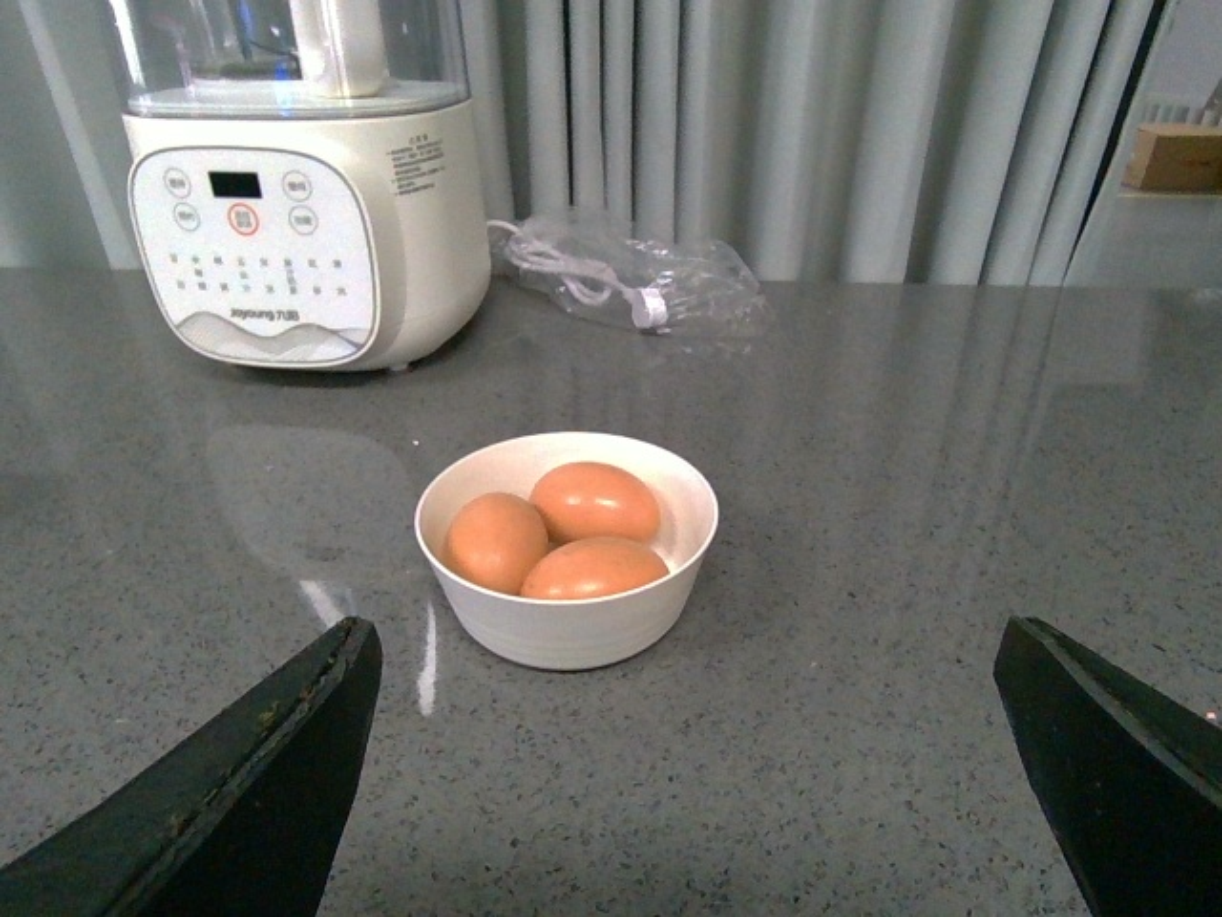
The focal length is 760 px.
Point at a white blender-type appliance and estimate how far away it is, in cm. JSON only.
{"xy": [308, 201], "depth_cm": 43.3}
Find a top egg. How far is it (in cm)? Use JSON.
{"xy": [583, 497], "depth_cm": 32.3}
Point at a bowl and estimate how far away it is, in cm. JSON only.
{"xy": [531, 631], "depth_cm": 26.9}
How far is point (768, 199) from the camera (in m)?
0.71
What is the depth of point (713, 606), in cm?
32.2
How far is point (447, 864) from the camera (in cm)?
22.2
